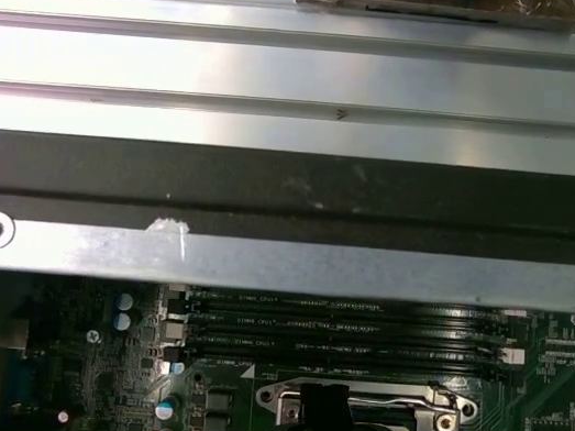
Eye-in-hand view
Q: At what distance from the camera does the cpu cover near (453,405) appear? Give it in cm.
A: roughly 19.3 cm
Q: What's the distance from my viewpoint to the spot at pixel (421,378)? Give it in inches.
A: roughly 7.7 in
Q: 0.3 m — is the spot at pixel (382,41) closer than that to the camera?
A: yes
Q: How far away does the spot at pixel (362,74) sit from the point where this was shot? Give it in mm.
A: roughly 245 mm
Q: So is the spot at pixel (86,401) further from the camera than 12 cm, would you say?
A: yes
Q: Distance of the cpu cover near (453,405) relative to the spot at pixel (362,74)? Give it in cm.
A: roughly 17.6 cm
